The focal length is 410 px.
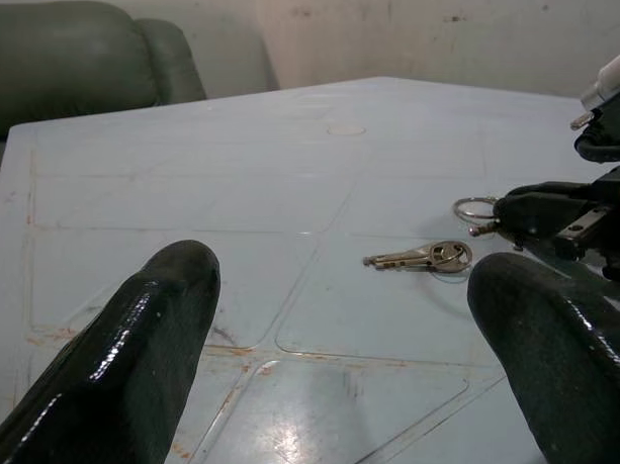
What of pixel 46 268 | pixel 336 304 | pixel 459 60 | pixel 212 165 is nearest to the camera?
pixel 336 304

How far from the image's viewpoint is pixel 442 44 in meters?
1.010

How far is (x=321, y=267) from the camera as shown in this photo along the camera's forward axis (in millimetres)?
248

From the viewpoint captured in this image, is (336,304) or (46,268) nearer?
(336,304)

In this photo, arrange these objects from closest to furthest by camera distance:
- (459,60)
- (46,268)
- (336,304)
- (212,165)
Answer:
(336,304)
(46,268)
(212,165)
(459,60)

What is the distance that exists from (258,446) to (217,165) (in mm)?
340

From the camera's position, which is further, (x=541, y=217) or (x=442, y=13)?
(x=442, y=13)

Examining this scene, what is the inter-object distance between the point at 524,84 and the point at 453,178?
68.2cm

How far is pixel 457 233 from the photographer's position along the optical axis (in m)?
0.269

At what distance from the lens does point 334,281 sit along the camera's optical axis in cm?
23.4

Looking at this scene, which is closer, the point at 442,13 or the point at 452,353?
the point at 452,353

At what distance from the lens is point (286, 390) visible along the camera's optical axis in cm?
16.9

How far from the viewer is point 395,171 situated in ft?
1.261

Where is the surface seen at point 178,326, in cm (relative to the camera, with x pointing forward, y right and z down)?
(7.7, -2.4, 1.7)

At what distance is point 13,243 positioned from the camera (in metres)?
0.304

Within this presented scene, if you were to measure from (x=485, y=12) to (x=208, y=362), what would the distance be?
39.31 inches

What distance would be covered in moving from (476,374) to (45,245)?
0.295 meters

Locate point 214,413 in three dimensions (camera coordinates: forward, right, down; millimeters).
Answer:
(161, -37, 71)

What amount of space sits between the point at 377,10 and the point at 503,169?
979mm

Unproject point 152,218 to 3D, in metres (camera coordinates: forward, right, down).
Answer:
(0.330, -0.125, -0.010)

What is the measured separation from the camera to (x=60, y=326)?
0.215 metres

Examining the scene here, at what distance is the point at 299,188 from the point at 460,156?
0.168m

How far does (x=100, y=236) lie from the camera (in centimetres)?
30.7
